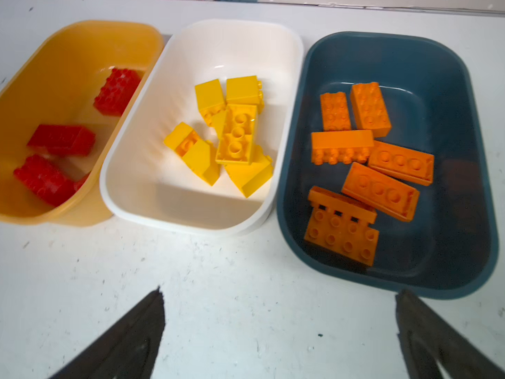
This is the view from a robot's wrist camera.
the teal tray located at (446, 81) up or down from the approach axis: Up
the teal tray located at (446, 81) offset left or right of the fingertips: Right 177 millimetres
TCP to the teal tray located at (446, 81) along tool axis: 203 millimetres
